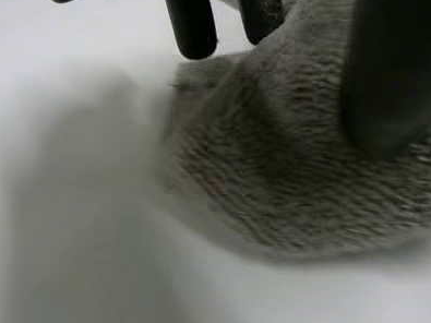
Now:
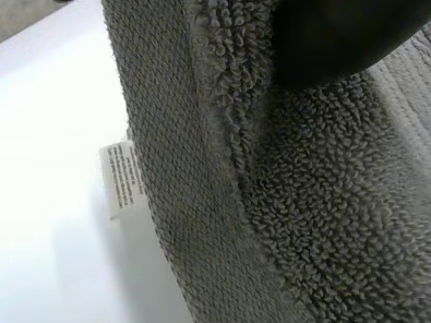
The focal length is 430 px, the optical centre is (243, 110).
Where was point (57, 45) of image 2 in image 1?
out of view
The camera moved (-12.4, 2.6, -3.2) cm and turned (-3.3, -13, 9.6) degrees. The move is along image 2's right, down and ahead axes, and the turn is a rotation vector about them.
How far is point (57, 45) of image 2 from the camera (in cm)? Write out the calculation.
Match in image 1: out of view, so can't triangulate
Depth ≈ 49.7 cm
